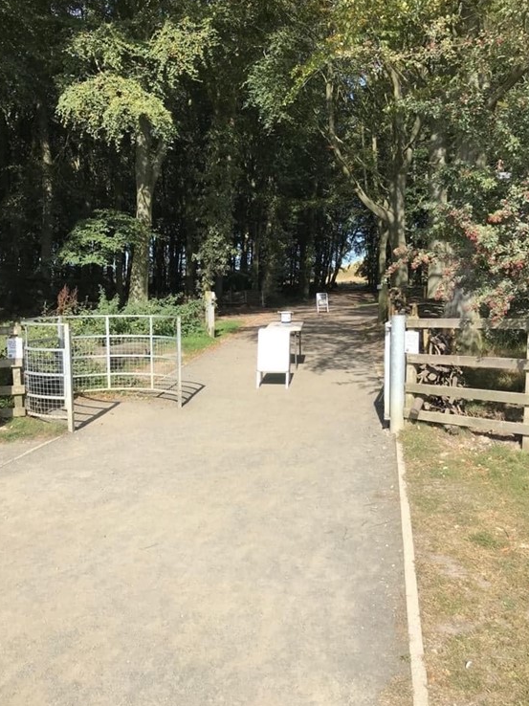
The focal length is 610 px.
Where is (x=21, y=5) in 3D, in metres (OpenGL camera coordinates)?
(-7.05, 10.09, -17.69)

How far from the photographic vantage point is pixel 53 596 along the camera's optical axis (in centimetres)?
393

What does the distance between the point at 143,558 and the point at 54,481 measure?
80.9 inches

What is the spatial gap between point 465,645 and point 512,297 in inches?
171

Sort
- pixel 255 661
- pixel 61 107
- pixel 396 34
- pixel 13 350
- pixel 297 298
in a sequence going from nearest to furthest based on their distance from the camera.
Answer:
pixel 255 661
pixel 13 350
pixel 396 34
pixel 61 107
pixel 297 298

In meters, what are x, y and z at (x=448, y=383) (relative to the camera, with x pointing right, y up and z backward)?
(2.41, -0.39, -8.07)

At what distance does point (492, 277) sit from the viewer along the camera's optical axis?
715cm

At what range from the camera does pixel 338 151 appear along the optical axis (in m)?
18.7

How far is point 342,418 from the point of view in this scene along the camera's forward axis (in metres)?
8.62

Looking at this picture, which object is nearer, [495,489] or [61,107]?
[495,489]

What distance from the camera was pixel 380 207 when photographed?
18.8 meters

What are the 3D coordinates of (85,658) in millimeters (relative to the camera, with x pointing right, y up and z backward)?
(-964, -1646, -3309)

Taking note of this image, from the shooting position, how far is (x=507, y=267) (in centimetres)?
678

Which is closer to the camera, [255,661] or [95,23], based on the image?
[255,661]

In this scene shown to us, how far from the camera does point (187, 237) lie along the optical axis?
2703cm

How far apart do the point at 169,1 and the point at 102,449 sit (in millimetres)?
15034

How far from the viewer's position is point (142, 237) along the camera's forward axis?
1983 cm

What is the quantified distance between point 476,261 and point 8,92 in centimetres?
1893

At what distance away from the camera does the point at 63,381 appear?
28.6ft

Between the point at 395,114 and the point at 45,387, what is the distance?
37.0ft

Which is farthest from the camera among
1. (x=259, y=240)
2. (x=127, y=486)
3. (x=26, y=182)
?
(x=259, y=240)

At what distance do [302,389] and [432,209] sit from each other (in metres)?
3.81

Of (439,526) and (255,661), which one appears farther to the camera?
(439,526)
